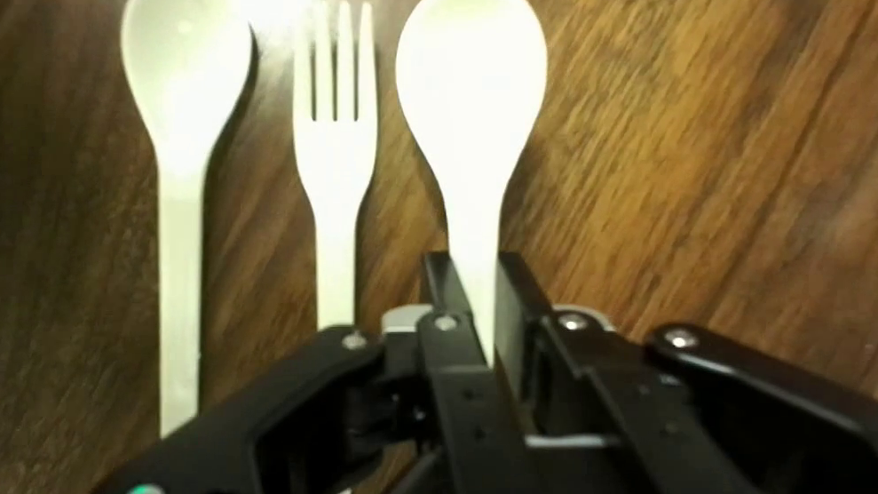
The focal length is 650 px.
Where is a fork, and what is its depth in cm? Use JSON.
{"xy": [332, 115], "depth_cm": 19.4}
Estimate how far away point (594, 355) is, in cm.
11.3
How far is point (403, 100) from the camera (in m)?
0.18
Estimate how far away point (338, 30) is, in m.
0.19
